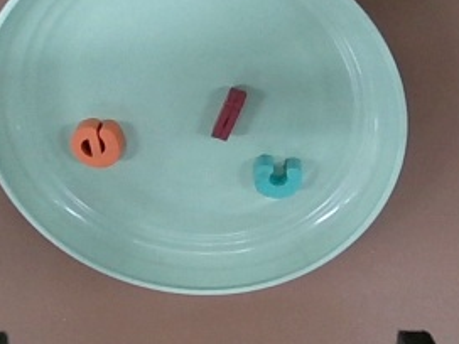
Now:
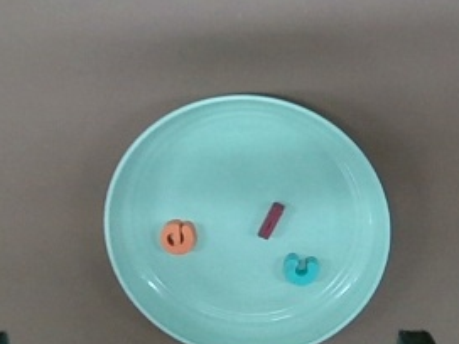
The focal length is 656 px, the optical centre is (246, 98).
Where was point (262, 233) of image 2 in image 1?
[218, 131]
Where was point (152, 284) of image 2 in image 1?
[68, 207]
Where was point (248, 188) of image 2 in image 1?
[193, 68]
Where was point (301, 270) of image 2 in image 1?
[278, 178]
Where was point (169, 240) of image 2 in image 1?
[85, 148]
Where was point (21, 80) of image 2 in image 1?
out of view
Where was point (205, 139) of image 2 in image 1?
out of view
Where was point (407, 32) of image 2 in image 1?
out of view
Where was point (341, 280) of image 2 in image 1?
[335, 189]
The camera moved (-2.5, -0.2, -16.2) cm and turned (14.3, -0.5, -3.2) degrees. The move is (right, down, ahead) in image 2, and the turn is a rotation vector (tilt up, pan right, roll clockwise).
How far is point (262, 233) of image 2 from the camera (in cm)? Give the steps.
Same point in image 1: (218, 131)
Lens distortion: small
Corrected for the turn = (218, 131) rotated by (-14.3, 0.5, 3.2) degrees = (216, 299)
Parallax in y = 299 - 233 = 66 px
Pixels from centre = 299 - 98 = 201 px
Depth = (focal length × move down - pixels from centre × move ahead) / parallax = (656 × (-0.2) - 201 × (-16.2)) / 66 = (-131.2 - (-3256.2)) / 66 = 3125 / 66 = 47.3 cm
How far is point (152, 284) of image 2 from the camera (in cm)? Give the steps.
Same point in image 1: (68, 207)
Lens distortion: small
Corrected for the turn = (68, 207) rotated by (-14.3, 0.5, 3.2) degrees = (50, 375)
Parallax in x = 50 - 152 = -102 px
Pixels from centre = 50 - 246 = -196 px
Depth = (focal length × move right - pixels from centre × move ahead) / parallax = (656 × (-2.5) - (-196) × (-16.2)) / (-102) = (-1640 - 3175.2) / (-102) = -4815.2 / (-102) = 47.2 cm
